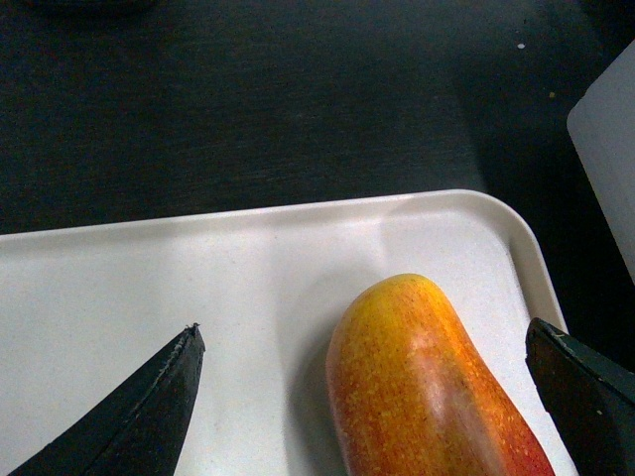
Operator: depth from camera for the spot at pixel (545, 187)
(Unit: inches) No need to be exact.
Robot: 8in.
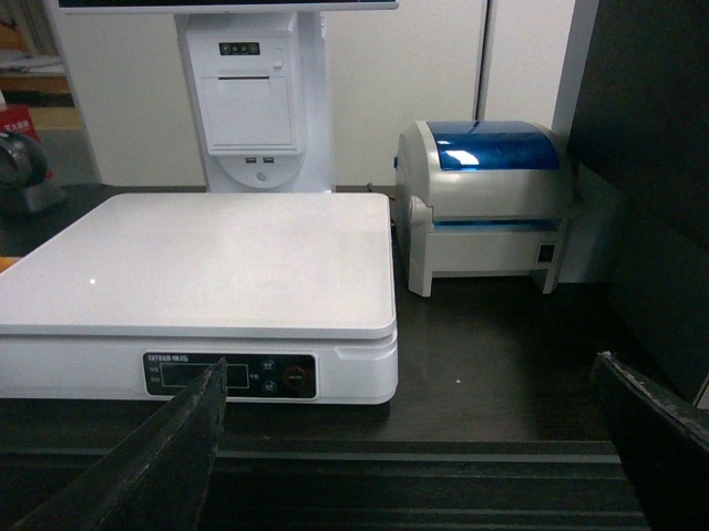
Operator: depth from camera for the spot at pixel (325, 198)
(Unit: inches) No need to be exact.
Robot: 22in.
